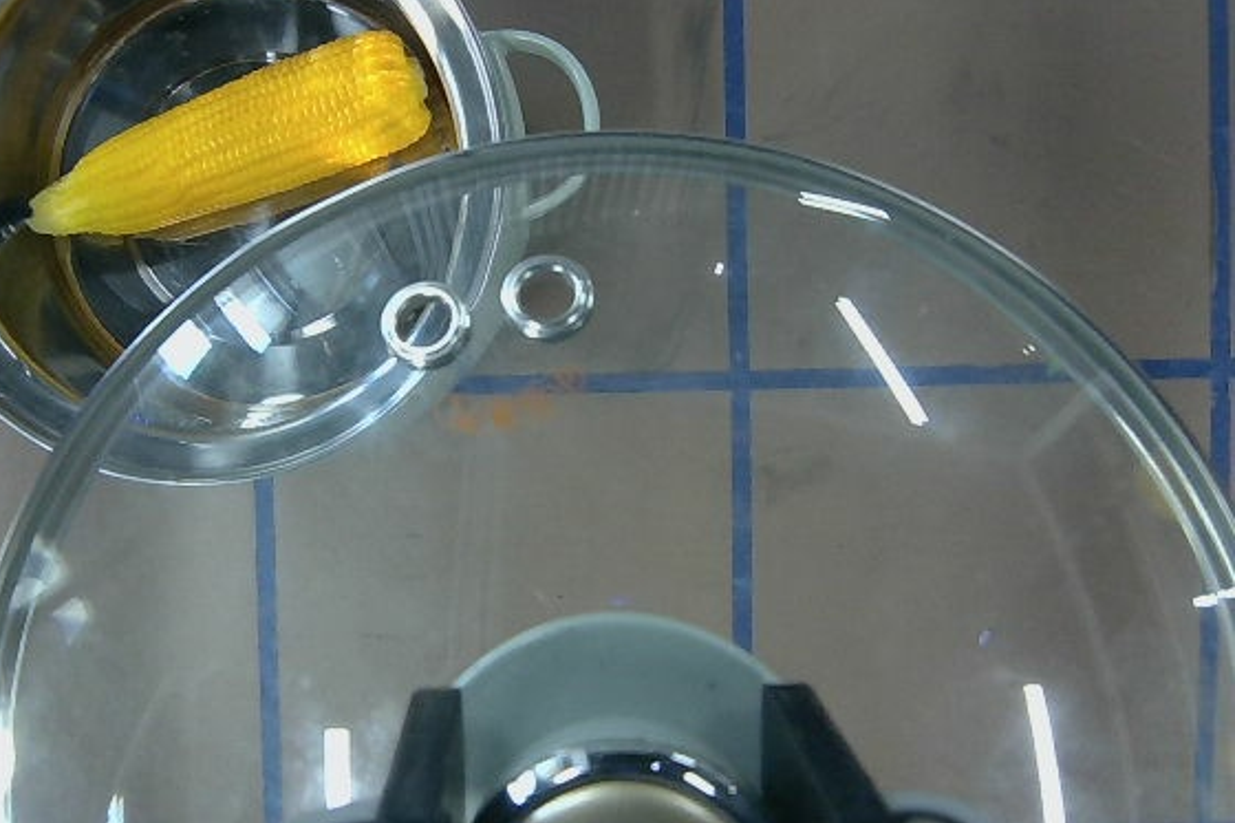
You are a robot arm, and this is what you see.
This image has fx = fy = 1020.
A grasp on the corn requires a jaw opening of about 47 millimetres.
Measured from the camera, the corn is 418 millimetres away.
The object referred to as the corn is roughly 169 millimetres long.
